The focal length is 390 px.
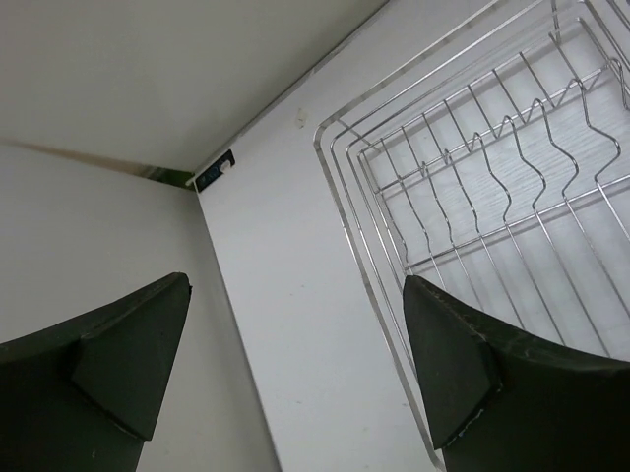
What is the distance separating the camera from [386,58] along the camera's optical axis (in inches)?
21.11

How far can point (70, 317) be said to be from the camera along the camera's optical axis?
508 millimetres

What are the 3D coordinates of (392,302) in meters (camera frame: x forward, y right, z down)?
(0.518, 0.113, 0.084)

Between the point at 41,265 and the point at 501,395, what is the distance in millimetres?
581

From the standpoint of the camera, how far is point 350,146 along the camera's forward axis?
0.558 metres

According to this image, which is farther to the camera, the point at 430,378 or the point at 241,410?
the point at 241,410

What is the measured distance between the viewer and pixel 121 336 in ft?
0.323

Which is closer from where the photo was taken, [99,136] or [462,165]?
[462,165]

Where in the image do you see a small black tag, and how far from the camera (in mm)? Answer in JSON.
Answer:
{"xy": [214, 175], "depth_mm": 733}

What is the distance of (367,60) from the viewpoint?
0.554 m

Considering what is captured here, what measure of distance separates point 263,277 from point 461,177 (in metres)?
0.347

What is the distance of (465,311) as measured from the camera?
103mm

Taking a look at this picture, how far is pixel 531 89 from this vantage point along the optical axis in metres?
0.432

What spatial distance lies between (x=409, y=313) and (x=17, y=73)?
0.532 metres

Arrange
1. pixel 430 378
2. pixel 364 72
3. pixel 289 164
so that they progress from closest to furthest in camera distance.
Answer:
pixel 430 378 → pixel 364 72 → pixel 289 164

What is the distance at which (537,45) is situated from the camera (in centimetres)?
43.0

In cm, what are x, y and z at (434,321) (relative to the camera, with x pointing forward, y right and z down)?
(11.2, 3.7, 2.4)

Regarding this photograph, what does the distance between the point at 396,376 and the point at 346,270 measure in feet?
0.516
